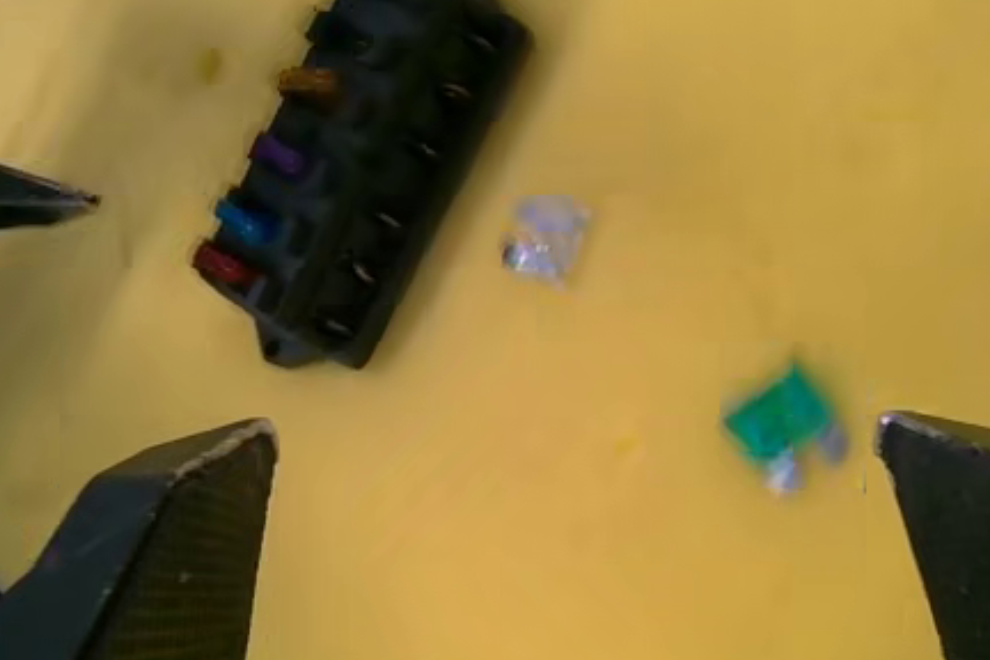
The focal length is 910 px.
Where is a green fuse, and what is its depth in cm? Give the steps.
Location: (787, 418)
Opposite edges: (752, 460), (827, 404)
Span in pixels = √((827 - 752)² + (460 - 404)²) = 94 px
Actual span ≈ 1.7 cm
Depth = focal length × actual span / span in pixels = 910 × 1.7 / 94 = 16.5 cm
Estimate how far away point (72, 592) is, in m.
0.06
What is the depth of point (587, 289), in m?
0.19
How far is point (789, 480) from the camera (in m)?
0.16
